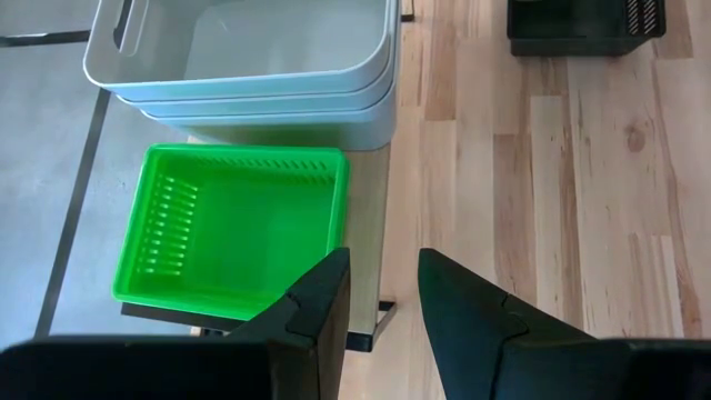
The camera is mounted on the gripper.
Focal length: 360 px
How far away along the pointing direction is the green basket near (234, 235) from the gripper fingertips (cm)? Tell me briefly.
Around 18.1 centimetres to go.
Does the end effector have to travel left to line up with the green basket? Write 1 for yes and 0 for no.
1
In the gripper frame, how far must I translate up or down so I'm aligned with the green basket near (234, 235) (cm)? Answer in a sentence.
It's 7.4 centimetres down.
